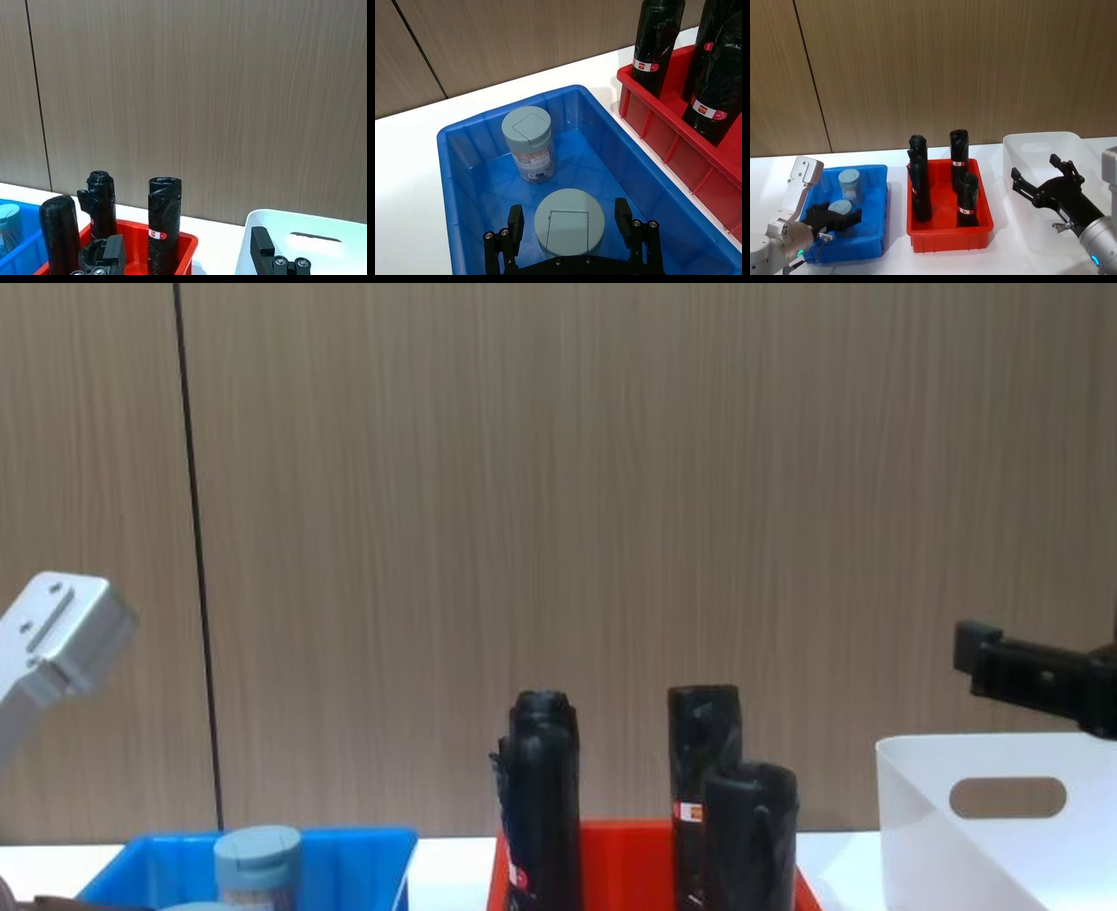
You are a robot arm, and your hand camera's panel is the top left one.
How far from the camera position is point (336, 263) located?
0.436 meters

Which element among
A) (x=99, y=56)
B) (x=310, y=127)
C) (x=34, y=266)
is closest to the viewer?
(x=34, y=266)

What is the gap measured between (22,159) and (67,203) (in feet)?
1.470

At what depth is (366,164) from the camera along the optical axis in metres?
0.517

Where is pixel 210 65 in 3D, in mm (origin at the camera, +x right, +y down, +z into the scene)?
(48, -126, 548)

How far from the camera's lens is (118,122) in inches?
24.96

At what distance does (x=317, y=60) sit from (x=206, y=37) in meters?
0.185

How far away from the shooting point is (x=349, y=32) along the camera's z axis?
1.548ft

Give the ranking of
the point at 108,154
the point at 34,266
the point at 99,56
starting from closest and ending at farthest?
1. the point at 34,266
2. the point at 99,56
3. the point at 108,154

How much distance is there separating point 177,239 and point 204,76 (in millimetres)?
284

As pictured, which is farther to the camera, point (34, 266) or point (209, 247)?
point (209, 247)

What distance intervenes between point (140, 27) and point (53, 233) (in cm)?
38.3

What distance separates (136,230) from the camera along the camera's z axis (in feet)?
1.583

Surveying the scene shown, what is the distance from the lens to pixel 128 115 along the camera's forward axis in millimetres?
622

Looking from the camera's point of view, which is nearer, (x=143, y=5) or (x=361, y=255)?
(x=361, y=255)

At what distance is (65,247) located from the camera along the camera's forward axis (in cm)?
36.3

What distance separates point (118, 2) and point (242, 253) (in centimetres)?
47.2

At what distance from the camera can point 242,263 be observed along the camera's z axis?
14.50 inches

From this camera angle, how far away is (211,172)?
60.6cm

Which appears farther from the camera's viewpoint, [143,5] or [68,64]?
[68,64]

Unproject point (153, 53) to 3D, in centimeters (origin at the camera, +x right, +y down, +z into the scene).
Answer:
(-5.6, -15.4, 57.2)

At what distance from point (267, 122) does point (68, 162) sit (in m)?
0.441

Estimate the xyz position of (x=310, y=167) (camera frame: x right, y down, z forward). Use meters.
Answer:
(0.224, 0.054, 0.546)
